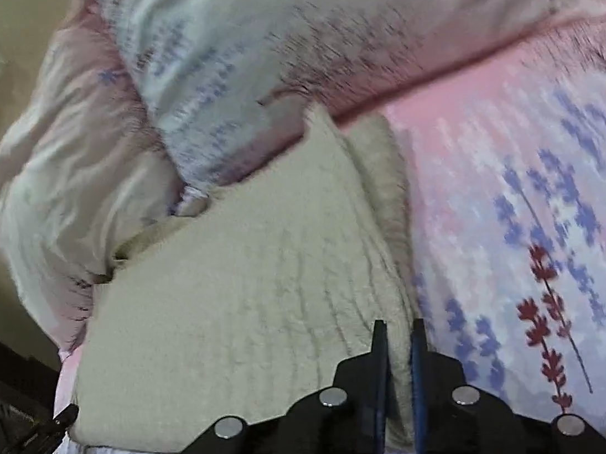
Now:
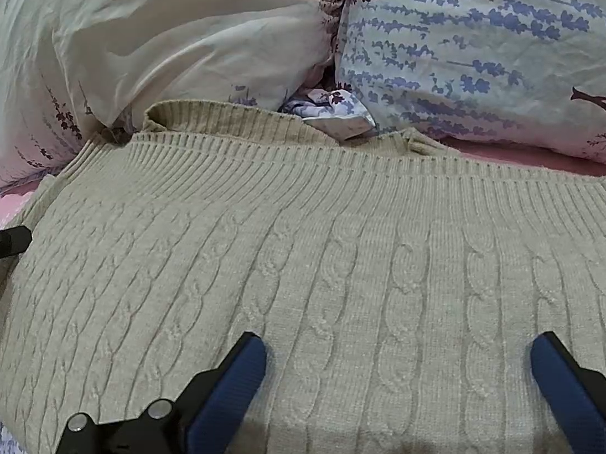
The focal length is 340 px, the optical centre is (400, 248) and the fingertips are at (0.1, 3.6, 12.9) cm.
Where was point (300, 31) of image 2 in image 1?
[151, 171]
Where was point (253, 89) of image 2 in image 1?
[149, 215]
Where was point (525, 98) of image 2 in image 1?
[243, 129]
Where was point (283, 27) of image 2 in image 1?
[142, 175]
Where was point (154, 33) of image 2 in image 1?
[92, 218]
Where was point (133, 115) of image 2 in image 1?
[110, 261]
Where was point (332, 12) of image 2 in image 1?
[161, 148]
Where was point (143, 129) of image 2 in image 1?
[117, 265]
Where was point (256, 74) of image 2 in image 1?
[145, 207]
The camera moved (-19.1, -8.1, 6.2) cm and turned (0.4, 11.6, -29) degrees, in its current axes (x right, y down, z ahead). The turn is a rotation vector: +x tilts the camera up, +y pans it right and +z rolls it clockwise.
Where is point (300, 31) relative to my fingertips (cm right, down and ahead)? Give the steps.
In image 1: (151, 171)
Lens distortion: too large to triangulate
Depth by eye ≈ 18.3 cm
Right of the camera ≈ -6.6 cm
Down from the camera ≈ -14.2 cm
Offset = (right, down, depth) - fingertips = (-6.6, -14.2, 18.3) - (0.1, 3.6, 12.9) = (-6.7, -17.8, 5.4) cm
If I closed now, would that point be between the fingertips? no
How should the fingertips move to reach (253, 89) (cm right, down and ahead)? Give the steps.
In image 1: (149, 215)
Lens distortion: too large to triangulate
Depth by eye ≈ 19.0 cm
Right of the camera ≈ -9.6 cm
Down from the camera ≈ -10.4 cm
Offset = (right, down, depth) - fingertips = (-9.6, -10.4, 19.0) - (0.1, 3.6, 12.9) = (-9.7, -14.0, 6.1) cm
If I closed now, would that point be between the fingertips? no
